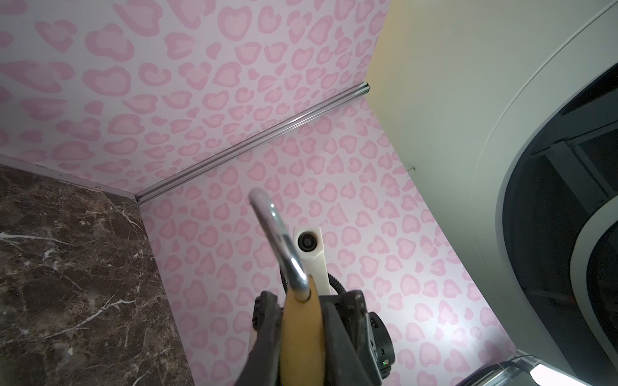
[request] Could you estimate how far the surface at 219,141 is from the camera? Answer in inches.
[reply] 29.4 in.
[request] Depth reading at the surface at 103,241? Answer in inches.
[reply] 21.2 in.
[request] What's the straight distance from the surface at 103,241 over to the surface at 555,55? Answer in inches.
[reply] 79.2 in.
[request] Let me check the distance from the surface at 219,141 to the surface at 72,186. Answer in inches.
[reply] 15.1 in.
